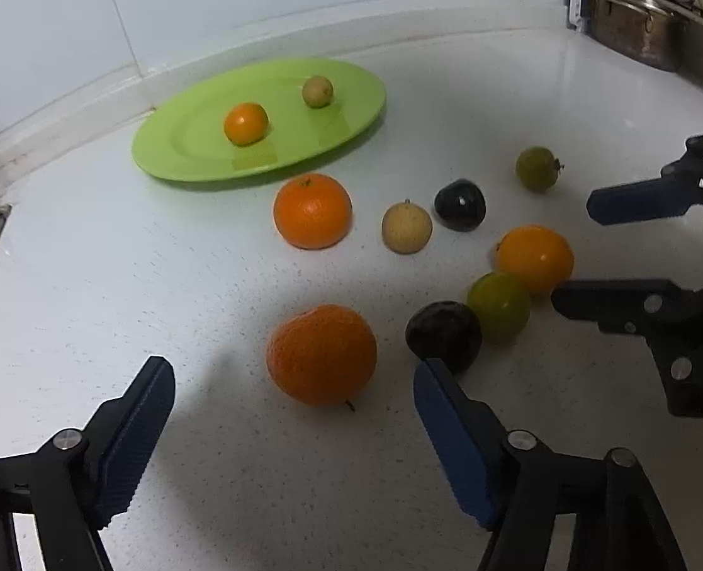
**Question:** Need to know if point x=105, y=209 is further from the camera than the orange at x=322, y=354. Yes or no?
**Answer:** yes

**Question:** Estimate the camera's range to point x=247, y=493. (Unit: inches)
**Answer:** Somewhere near 4.9 in.

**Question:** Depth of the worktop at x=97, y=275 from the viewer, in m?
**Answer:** Looks like 0.202 m.

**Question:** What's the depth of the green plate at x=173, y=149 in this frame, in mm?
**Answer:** Maybe 266 mm.

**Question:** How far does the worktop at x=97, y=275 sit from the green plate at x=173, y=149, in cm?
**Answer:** Roughly 12.2 cm in a straight line.

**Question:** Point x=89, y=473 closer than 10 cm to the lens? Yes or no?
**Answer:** yes

